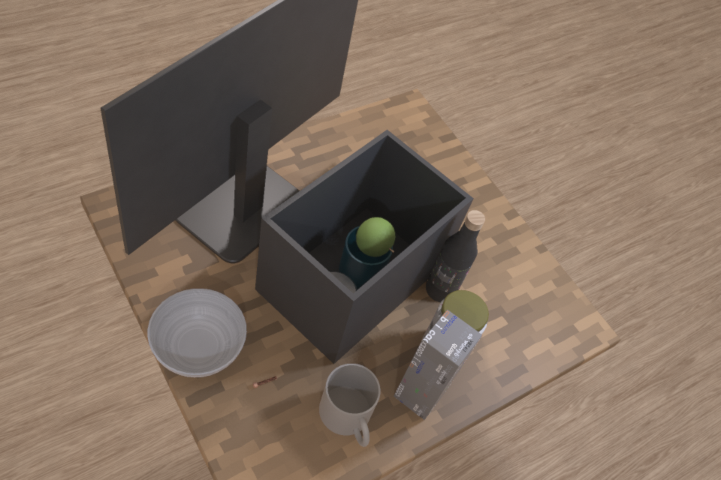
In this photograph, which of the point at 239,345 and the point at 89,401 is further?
the point at 89,401

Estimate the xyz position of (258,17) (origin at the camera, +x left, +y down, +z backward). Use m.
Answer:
(0.147, -0.321, -1.068)

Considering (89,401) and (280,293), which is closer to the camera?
(280,293)

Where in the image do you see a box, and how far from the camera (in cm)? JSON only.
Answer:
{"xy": [436, 364], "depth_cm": 110.9}

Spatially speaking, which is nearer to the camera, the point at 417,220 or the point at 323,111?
the point at 417,220

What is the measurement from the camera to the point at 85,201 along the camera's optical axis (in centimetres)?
138.5

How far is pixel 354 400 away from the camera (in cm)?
124.4

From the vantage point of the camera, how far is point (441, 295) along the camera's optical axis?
1.37 metres

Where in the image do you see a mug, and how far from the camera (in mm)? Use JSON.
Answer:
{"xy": [350, 397], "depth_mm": 1246}

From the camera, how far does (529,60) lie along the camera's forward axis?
302.2 cm

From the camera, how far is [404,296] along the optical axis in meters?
1.35

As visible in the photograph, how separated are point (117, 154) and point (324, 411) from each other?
512mm

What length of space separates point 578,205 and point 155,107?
1921 mm

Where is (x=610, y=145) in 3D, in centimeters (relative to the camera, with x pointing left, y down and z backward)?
(-94.7, -35.7, -281.3)

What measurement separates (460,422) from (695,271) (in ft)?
5.30

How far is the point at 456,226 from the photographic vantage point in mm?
1296

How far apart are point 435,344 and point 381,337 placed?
9.73 inches

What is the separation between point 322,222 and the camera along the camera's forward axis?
1346 mm

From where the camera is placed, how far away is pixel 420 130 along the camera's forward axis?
163.2 cm
